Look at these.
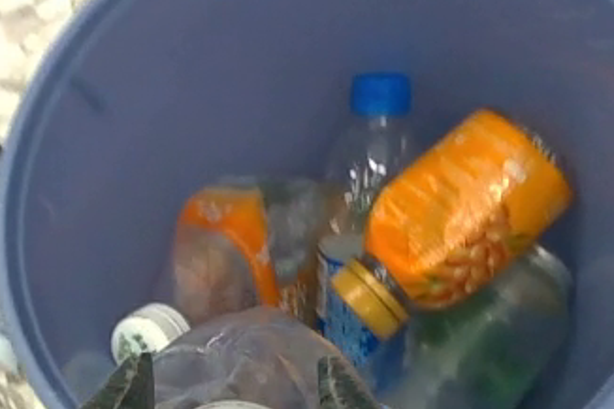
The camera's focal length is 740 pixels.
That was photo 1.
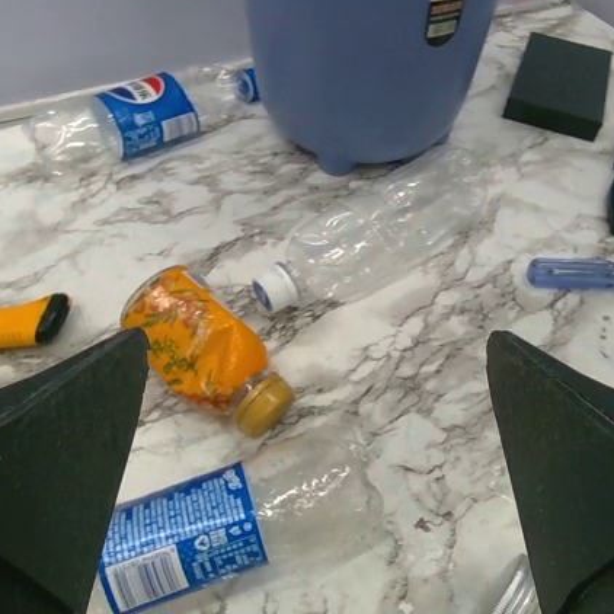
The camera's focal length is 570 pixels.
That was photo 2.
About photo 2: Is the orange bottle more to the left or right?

left

